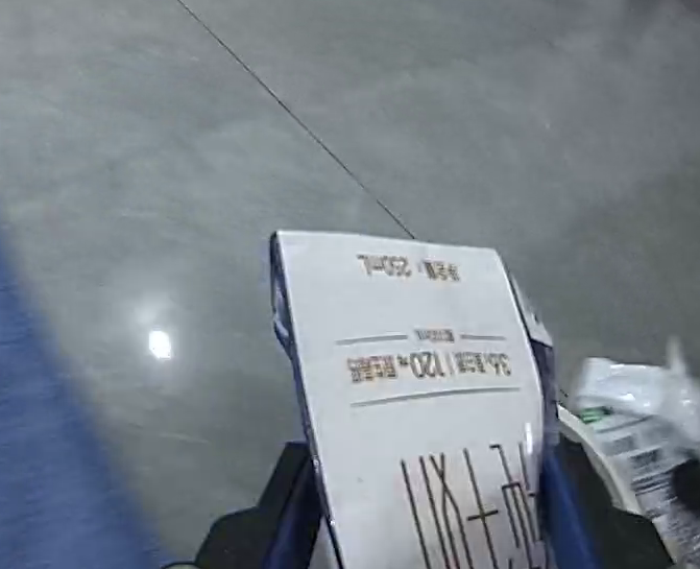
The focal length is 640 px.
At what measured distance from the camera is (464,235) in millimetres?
987

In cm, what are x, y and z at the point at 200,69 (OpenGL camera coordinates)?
(-28.3, 39.3, -111.8)

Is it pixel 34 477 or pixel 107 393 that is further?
pixel 107 393

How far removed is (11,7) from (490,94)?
104.8 cm

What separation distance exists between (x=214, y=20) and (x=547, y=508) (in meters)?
1.306

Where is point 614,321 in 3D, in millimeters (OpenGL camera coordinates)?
(415, -58, -947)

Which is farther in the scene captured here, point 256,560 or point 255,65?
point 255,65

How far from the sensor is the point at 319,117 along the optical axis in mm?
1097

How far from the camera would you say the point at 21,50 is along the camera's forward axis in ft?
3.484

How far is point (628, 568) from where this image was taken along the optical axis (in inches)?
2.98

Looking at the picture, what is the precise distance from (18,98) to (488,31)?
1.069 meters

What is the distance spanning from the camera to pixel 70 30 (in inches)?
44.36

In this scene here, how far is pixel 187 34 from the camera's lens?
3.868 feet

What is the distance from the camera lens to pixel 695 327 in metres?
0.981

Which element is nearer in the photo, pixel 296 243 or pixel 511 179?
pixel 296 243

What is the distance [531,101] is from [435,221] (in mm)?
485

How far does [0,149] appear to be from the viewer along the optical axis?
90.5 cm

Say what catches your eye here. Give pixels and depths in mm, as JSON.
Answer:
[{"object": "flattened white carton", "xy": [444, 528], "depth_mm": 102}]
